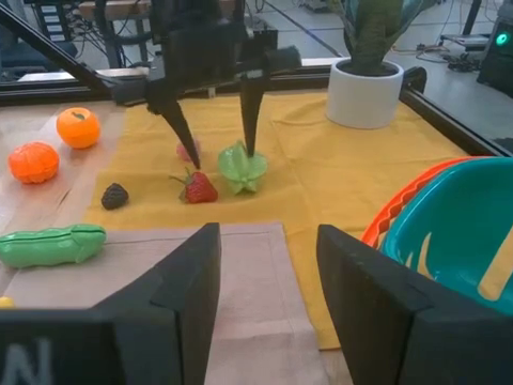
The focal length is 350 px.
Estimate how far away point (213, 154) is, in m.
0.443
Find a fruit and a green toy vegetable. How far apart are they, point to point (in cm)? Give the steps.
Fruit: pixel (199, 193), depth ≈ 35.3 cm
Green toy vegetable: pixel (51, 246), depth ≈ 28.2 cm
Offset across the image ≈ 12.1 cm
Depth offset = 35.3 - 28.2 = 7.1 cm
Total distance = √(offset across the image² + depth offset²) = √(12.1² + 7.1²) = 14.0 cm
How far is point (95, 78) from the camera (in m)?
0.594
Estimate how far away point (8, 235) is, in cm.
28.4
